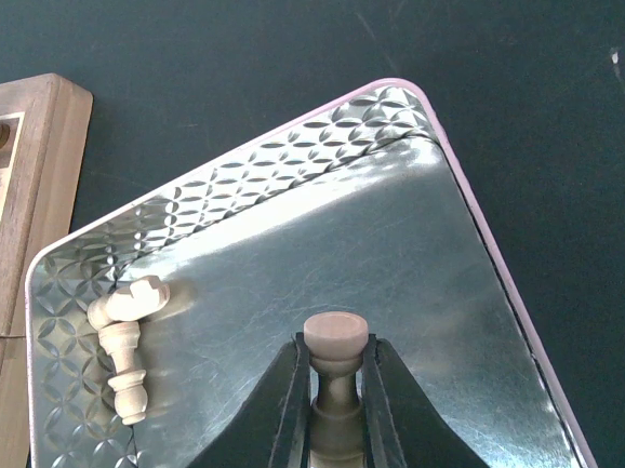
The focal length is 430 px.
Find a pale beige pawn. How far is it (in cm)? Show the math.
Pixel: (119, 337)
Endpoints: (117, 323), (136, 422)
Apparent size = √((136 - 117)² + (422 - 323)²) = 101 px
Actual size ≈ 4.2 cm
Distance = focal length · actual size / apparent size = 430 · 4.2 / 101 = 17.9 cm
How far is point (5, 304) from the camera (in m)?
0.202
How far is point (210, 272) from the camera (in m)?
0.189
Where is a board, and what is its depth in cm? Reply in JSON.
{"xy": [36, 118], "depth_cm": 22.6}
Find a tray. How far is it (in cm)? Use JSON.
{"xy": [345, 210], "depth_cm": 17.1}
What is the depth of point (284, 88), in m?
0.199
